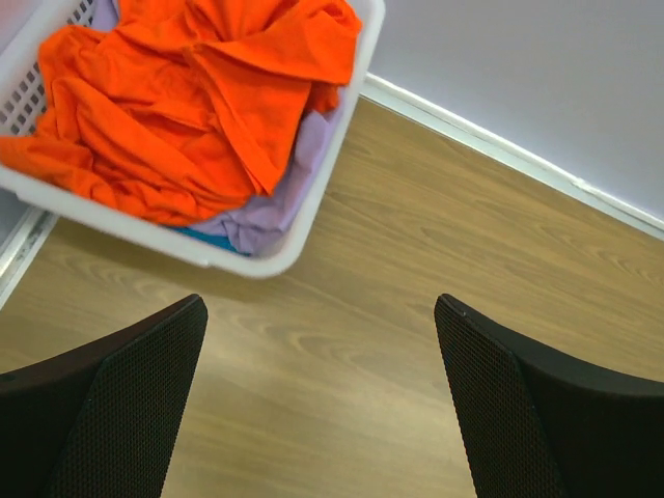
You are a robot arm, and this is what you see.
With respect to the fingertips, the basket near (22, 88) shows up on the left side of the frame.
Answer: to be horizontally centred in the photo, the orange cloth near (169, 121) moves right.
